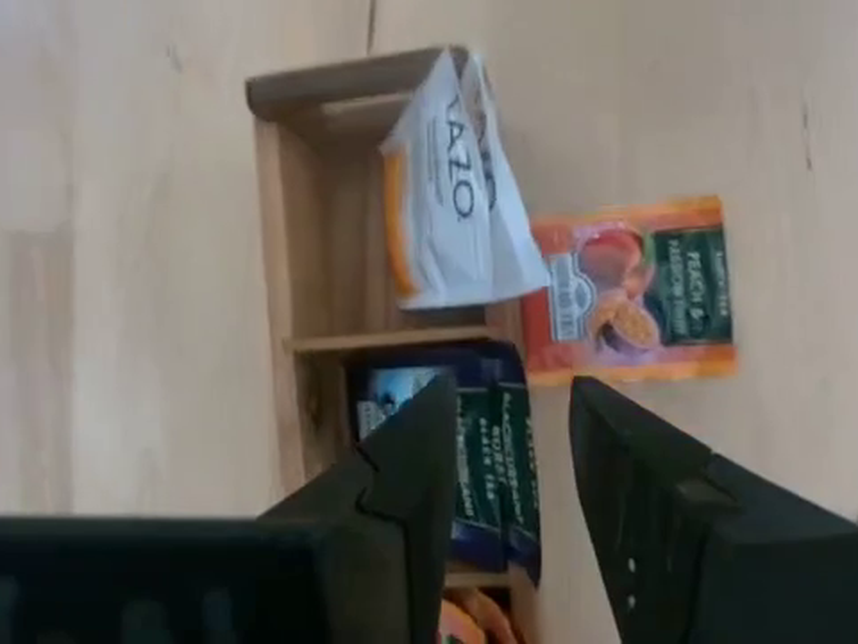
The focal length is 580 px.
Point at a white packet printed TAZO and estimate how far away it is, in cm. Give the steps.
Pixel: (465, 258)
Endpoints: (413, 94), (478, 303)
Apparent span = sqrt((478 - 413)**2 + (303 - 94)**2) = 219 px
Actual span ~ 6.4 cm
Depth = focal length * actual span / apparent span = 580 * 6.4 / 219 = 16.9 cm
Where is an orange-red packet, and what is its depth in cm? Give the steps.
Pixel: (628, 321)
Endpoints: (617, 210), (633, 380)
Apparent span = sqrt((633 - 617)**2 + (380 - 210)**2) = 171 px
Actual span ~ 6.4 cm
Depth = focal length * actual span / apparent span = 580 * 6.4 / 171 = 21.7 cm
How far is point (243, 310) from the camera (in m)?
0.24
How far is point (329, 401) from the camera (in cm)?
20.7
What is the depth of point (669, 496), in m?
0.07
